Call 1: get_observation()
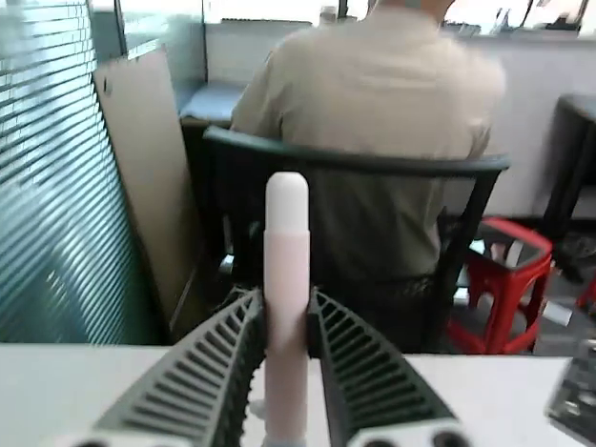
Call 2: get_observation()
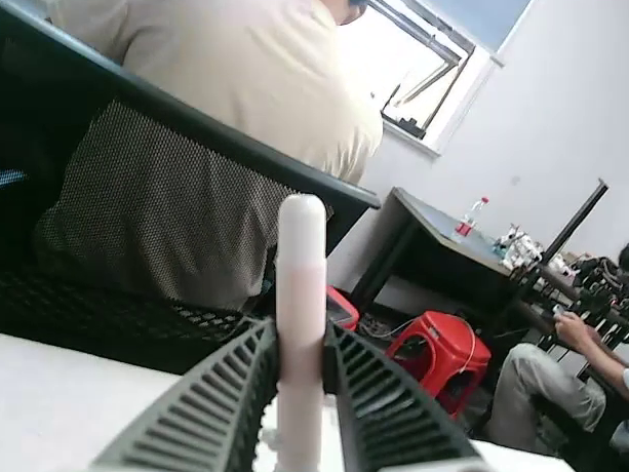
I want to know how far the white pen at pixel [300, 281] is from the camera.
12.7 cm or so.
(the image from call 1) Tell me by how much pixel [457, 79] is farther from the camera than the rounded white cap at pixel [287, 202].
Something like 60.1 cm.
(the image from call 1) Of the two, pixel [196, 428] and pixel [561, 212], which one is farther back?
Pixel [561, 212] is more distant.
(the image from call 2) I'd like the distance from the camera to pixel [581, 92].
Roughly 224.0 cm.
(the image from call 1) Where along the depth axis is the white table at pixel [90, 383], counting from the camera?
Looks like 50.3 cm.
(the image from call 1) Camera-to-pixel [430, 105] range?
Around 73.7 cm.
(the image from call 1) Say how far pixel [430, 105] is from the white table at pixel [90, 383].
About 64.9 cm, straight-line.
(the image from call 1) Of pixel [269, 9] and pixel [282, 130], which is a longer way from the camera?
Pixel [269, 9] is deeper.
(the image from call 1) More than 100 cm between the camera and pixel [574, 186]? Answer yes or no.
yes
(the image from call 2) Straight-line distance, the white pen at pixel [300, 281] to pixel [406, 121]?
Estimated: 213.9 cm.
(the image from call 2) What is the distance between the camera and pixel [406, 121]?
215.2 cm, roughly.
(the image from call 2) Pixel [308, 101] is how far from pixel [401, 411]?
They're about 58.0 cm apart.
